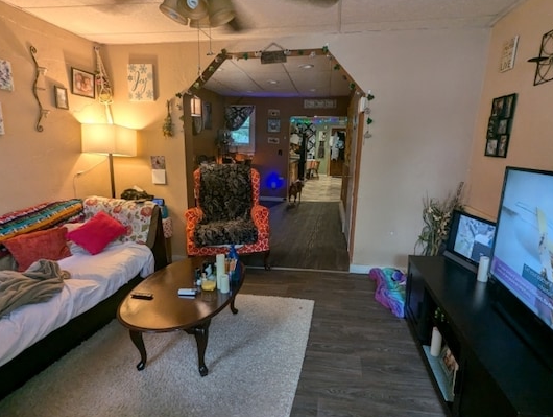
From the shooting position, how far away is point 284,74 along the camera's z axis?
4801 millimetres

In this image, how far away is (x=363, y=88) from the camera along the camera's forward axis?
9.79 ft

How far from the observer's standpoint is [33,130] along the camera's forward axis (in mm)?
2652

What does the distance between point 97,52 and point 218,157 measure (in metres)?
3.79

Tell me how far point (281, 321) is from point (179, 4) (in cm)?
213

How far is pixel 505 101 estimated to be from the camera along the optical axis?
2.32 m

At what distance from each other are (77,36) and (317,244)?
3.55m

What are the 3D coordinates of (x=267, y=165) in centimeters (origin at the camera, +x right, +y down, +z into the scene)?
(-21, -104, 755)

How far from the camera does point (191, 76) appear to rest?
3250 mm

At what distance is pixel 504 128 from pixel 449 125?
61 cm

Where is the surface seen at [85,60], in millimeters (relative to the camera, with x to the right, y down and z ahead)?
(-1930, -1491, 3162)

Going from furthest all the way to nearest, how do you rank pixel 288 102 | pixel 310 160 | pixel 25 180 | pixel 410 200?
pixel 310 160 → pixel 288 102 → pixel 410 200 → pixel 25 180

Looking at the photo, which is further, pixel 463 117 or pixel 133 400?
pixel 463 117

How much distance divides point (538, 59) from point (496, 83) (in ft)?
2.10

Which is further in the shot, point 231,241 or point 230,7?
point 231,241

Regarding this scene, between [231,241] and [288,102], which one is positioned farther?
[288,102]

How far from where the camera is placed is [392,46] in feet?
9.42

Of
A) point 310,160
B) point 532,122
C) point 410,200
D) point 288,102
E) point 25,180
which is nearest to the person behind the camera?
point 532,122

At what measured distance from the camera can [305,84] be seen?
5510 millimetres

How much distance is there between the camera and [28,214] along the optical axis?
8.14 ft

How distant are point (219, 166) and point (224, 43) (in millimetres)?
1319

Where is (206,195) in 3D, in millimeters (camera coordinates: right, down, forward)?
(-821, -143, 3606)

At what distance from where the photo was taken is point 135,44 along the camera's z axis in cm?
329
